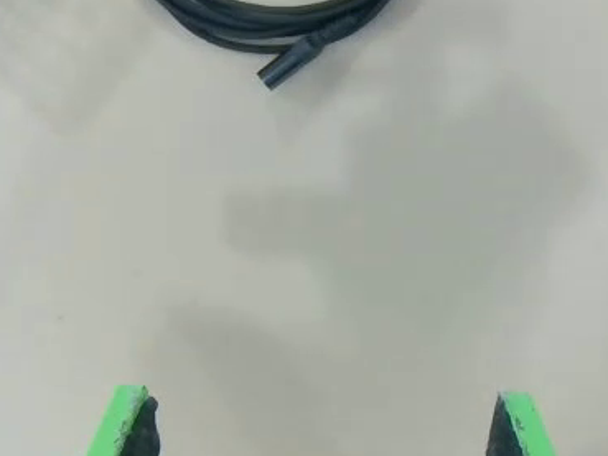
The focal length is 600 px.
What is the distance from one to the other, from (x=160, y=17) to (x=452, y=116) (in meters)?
0.165

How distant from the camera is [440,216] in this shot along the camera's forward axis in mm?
303

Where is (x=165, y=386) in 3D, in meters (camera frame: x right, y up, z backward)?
(-0.084, -0.094, -0.345)

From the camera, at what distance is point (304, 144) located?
0.307 m

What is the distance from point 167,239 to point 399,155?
0.135 meters

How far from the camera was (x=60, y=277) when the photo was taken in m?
0.344

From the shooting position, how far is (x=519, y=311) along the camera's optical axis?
30.5 centimetres

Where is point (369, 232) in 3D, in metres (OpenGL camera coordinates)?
(0.034, -0.003, -0.310)

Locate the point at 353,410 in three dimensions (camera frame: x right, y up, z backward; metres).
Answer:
(0.027, -0.104, -0.329)

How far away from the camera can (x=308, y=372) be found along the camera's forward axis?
1.079 ft

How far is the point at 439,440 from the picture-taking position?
1.064 feet

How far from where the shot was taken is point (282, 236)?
31.8 centimetres

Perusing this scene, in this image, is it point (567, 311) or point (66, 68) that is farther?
point (66, 68)

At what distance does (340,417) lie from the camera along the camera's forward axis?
331 millimetres

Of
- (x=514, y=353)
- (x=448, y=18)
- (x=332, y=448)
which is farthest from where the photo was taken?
(x=332, y=448)

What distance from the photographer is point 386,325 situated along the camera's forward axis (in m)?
0.317

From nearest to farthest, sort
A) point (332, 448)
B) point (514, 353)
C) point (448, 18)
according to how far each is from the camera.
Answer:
point (448, 18) → point (514, 353) → point (332, 448)

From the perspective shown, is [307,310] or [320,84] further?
[307,310]

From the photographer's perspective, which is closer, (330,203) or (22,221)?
(330,203)

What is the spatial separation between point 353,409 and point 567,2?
0.251 metres

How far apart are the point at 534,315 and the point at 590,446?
9.5 cm

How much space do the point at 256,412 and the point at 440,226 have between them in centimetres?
15.1

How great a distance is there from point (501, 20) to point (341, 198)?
0.407 ft
